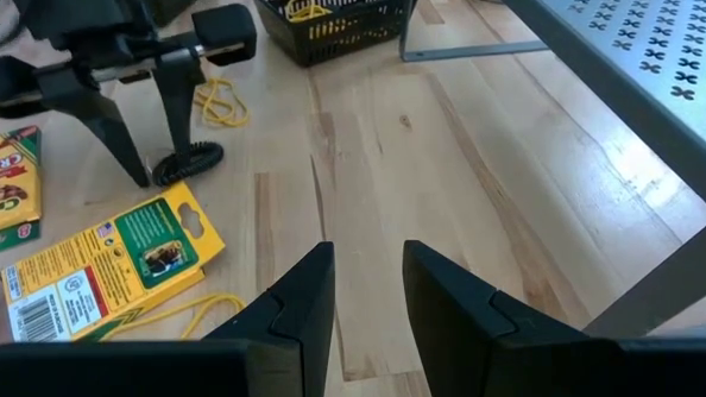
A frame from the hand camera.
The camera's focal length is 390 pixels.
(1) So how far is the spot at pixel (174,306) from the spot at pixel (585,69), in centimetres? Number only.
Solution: 23.5
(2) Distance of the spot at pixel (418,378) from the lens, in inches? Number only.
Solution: 7.8
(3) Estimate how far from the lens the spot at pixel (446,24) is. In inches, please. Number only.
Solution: 17.5
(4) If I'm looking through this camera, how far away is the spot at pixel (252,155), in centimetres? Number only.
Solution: 30.0
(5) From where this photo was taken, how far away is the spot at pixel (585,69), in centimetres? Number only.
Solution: 15.5
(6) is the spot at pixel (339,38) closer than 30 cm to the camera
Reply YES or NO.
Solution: NO.
